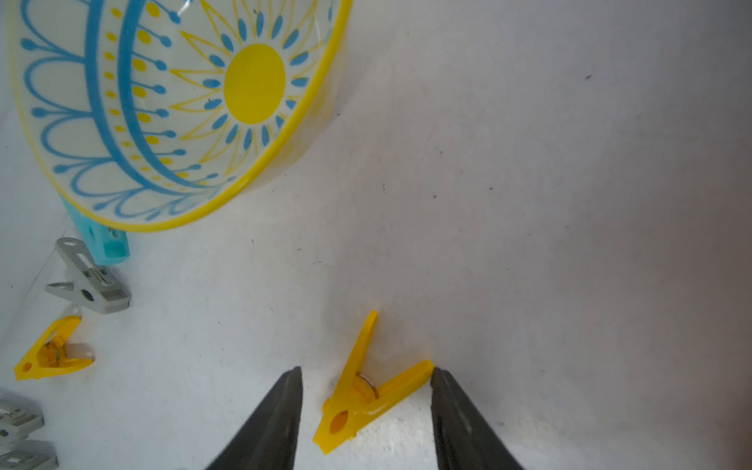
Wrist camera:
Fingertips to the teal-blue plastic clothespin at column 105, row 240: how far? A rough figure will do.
6 inches

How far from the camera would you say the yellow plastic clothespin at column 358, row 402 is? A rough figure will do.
4 inches

